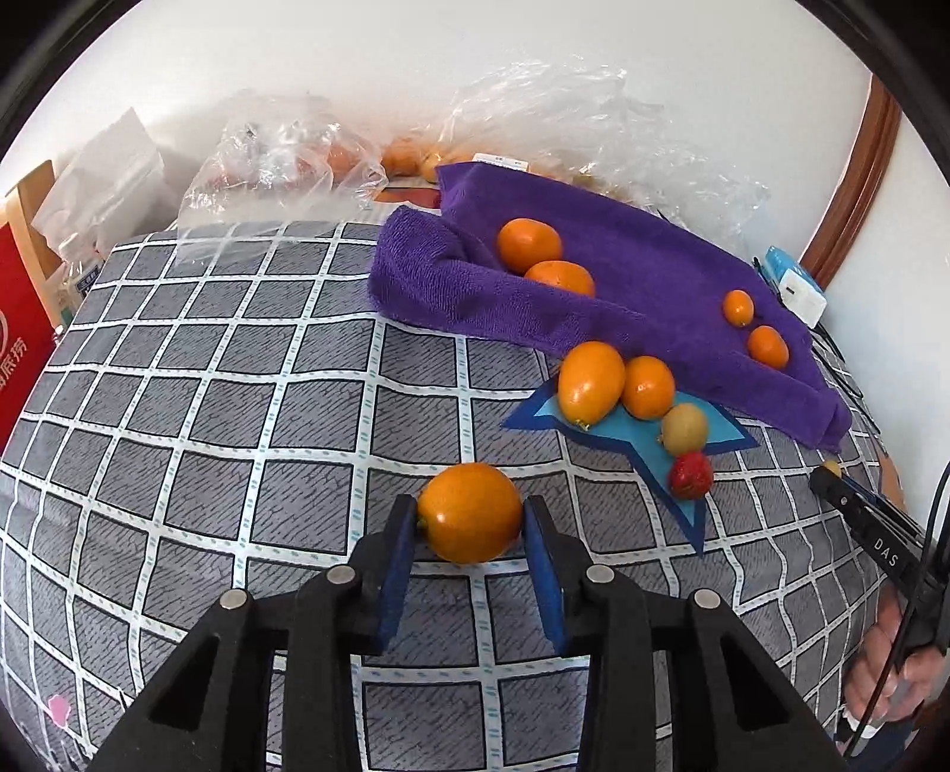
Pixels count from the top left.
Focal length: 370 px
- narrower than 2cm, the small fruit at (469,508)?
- No
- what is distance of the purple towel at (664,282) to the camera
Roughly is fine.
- I'd estimate 27cm.
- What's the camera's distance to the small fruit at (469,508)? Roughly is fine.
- It's 11cm away.
